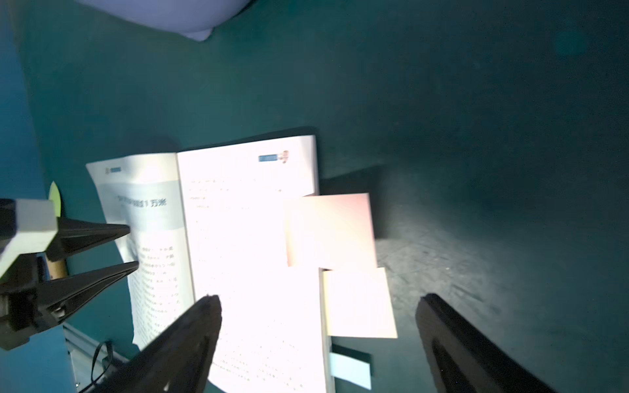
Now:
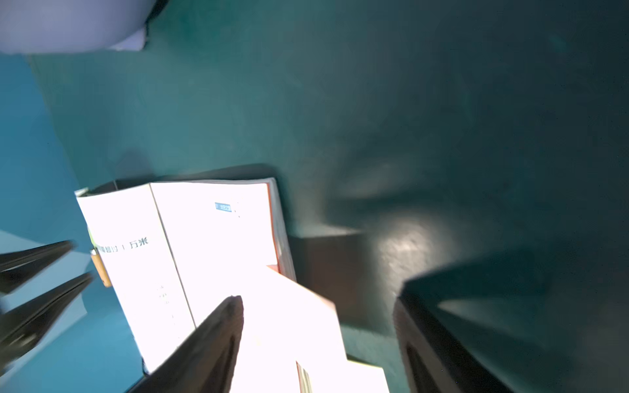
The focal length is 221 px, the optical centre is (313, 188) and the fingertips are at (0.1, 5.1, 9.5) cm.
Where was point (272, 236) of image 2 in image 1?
[308, 177]
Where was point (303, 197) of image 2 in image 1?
[336, 148]
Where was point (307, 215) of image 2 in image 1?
[337, 161]
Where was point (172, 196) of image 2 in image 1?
[202, 160]
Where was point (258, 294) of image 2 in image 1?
[293, 219]
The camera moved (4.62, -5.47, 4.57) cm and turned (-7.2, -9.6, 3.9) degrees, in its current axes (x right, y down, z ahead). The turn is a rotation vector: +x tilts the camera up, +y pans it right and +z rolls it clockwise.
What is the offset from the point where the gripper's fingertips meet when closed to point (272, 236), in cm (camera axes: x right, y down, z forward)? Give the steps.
Same point in image 1: (308, 177)
Lens distortion: small
With the camera's turn undone = (308, 177) rotated by (7.2, 9.6, -3.9) degrees = (344, 148)
Disparity in y = 148 − 236 = -88 px
Pixels from centre = 148 − 188 = -40 px
Depth = (focal length × move down − pixels from centre × move ahead) / disparity = (221 × (-5.47) − (-40) × 4.57) / (-88) = (-1208.87 − (-182.8)) / (-88) = -1026.07 / (-88) = 11.7 cm
Right of the camera = (x − centre x) × depth / focal length = (272 − 313) × 11.7 / 221 = -2.2 cm
Down from the camera = (y − centre y) × depth / focal length = (236 − 188) × 11.7 / 221 = 2.5 cm
From the fingertips = (right, down, depth) − fingertips = (-2.2, 2.5, 11.7) − (0.1, 5.1, 9.5) = (-2.3, -2.6, 2.2) cm
Is that point where the fingertips would close? no
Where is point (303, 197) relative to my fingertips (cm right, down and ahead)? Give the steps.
Same point in image 1: (336, 148)
Lens distortion: small
With the camera's turn undone = (336, 148) rotated by (7.2, 9.6, -3.9) degrees = (372, 114)
Disparity in y = 114 − 197 = -83 px
Pixels from centre = 114 − 188 = -74 px
Depth = (focal length × move down − pixels from centre × move ahead) / disparity = (221 × (-5.47) − (-74) × 4.57) / (-83) = (-1208.87 − (-338.18)) / (-83) = -870.69 / (-83) = 10.5 cm
Right of the camera = (x − centre x) × depth / focal length = (303 − 313) × 10.5 / 221 = -0.5 cm
Down from the camera = (y − centre y) × depth / focal length = (197 − 188) × 10.5 / 221 = 0.4 cm
From the fingertips = (right, down, depth) − fingertips = (-0.5, 0.4, 10.5) − (0.1, 5.1, 9.5) = (-0.6, -4.7, 1.0) cm
Is that point where the fingertips would close? no
